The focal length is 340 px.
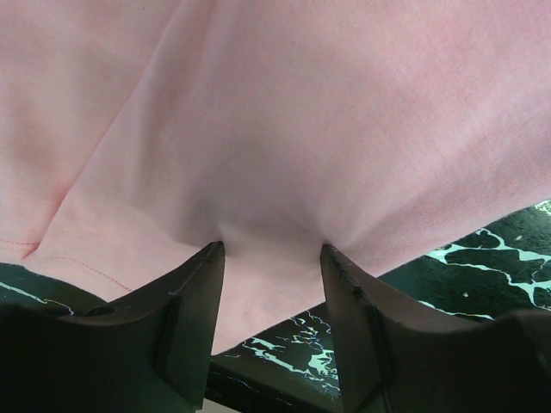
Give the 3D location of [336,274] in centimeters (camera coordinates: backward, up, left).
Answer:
(-12.0, -2.3, -2.1)

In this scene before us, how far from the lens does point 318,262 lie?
0.156m

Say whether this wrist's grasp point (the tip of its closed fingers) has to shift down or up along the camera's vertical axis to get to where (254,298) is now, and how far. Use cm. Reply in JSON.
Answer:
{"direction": "down", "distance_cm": 2.9}

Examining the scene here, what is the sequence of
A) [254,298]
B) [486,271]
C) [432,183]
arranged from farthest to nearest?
[254,298] > [486,271] > [432,183]

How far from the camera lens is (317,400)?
27.0cm

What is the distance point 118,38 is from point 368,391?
0.407 ft

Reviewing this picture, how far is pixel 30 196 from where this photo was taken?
14.7 cm

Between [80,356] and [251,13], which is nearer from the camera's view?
[80,356]

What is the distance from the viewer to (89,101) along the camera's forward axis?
0.405 ft

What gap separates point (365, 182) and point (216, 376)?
0.756 ft

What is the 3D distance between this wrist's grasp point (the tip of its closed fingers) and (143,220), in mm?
62

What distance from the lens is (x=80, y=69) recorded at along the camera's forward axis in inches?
4.52

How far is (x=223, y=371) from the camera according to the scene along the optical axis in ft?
0.873

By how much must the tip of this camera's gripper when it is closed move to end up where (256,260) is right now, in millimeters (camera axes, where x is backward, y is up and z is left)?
(-12, -5, 8)

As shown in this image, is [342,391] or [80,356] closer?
[80,356]

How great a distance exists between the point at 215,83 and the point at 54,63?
0.191 feet

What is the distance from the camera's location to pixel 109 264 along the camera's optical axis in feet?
0.572

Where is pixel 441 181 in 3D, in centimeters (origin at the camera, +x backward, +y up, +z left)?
(-11.4, 0.9, -5.6)

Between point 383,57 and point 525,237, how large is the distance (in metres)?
0.089

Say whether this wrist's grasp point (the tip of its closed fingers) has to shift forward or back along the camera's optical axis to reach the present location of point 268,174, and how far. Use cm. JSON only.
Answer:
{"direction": "back", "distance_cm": 2.2}

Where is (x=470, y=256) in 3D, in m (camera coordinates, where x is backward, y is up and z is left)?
(-0.138, -0.020, -0.080)

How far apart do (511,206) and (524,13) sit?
63 mm

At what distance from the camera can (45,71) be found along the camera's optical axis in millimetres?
117

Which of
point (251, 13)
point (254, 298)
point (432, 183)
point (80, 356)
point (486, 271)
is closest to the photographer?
point (80, 356)

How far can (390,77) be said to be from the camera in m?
0.098

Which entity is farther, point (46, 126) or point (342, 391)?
point (46, 126)
